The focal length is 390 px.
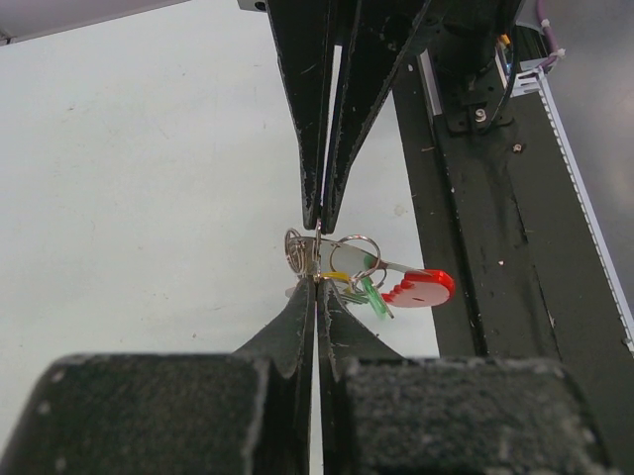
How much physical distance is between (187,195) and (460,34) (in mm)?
355

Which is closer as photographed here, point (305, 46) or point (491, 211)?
point (305, 46)

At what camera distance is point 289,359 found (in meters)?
0.07

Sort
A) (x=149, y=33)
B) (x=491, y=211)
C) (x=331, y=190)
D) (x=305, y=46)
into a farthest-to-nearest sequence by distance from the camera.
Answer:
(x=149, y=33)
(x=491, y=211)
(x=331, y=190)
(x=305, y=46)

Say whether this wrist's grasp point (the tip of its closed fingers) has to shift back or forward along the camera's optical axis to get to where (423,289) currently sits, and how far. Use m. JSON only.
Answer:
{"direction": "forward", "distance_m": 0.059}

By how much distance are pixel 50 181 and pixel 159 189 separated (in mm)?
168

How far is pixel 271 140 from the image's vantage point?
1.580 feet

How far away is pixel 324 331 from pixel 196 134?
18.54 inches

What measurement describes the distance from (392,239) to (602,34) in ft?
1.16

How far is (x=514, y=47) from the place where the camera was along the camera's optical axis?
17.13 inches

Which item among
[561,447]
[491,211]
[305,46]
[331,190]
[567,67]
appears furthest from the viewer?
[567,67]

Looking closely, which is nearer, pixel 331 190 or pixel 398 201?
pixel 331 190

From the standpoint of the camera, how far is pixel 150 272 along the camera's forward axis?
1.461 feet

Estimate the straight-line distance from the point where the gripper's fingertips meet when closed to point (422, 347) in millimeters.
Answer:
251

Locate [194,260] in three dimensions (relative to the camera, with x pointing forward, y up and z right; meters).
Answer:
(0.441, -0.023, -0.143)

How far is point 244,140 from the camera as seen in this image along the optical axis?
19.24 inches

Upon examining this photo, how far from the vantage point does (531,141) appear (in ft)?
1.37

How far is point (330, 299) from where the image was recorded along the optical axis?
0.12 meters

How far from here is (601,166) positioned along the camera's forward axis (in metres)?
0.40

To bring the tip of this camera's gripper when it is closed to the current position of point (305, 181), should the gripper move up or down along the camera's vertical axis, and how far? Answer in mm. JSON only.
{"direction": "up", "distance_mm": 40}

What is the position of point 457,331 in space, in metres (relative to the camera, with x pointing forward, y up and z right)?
(0.367, -0.086, 0.130)

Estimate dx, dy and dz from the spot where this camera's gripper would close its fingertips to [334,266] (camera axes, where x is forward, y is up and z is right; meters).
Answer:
(0.035, 0.005, 0.008)

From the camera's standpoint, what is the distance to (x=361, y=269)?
195 mm

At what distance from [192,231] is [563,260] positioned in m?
0.39

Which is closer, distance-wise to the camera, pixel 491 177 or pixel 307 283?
pixel 307 283

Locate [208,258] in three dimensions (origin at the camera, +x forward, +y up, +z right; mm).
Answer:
(438, -21, -127)

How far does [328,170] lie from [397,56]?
0.04 meters
